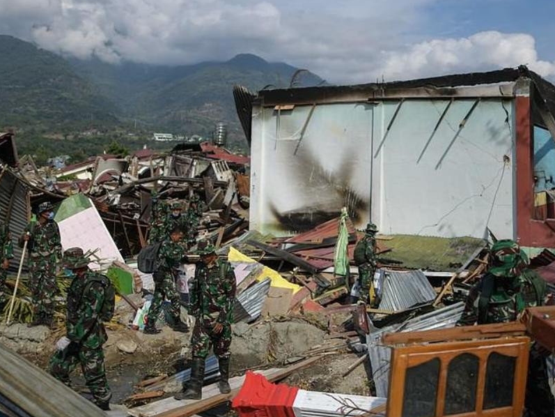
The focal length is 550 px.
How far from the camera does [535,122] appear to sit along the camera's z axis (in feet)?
37.3

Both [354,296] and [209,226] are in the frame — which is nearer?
[354,296]

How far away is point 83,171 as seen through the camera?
81.1 ft

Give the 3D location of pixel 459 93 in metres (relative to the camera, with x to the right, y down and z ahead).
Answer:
(3.83, -2.41, 11.47)

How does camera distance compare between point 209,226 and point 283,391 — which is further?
point 209,226

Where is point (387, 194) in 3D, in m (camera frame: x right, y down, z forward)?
(2.50, -0.32, 12.46)

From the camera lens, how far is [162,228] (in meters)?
10.2

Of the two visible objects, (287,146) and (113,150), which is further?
(113,150)

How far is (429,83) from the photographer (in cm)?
1269

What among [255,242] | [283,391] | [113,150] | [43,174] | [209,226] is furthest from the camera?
[113,150]

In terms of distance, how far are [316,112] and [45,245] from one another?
22.7ft

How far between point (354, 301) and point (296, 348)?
6.58 ft

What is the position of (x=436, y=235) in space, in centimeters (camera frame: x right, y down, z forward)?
(347, 58, 1187)

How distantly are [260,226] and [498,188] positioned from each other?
580 centimetres

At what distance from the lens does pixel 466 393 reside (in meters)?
3.23

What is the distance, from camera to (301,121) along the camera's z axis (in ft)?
44.2

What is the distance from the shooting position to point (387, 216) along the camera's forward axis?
12456 mm

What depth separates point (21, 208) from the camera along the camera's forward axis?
1086 cm

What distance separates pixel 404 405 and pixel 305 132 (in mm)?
10713

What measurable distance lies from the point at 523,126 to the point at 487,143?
0.79 meters

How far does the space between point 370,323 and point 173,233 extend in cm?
373

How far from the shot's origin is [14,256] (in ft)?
34.1

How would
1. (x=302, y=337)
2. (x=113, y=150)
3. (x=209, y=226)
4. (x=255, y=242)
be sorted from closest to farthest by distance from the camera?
1. (x=302, y=337)
2. (x=255, y=242)
3. (x=209, y=226)
4. (x=113, y=150)
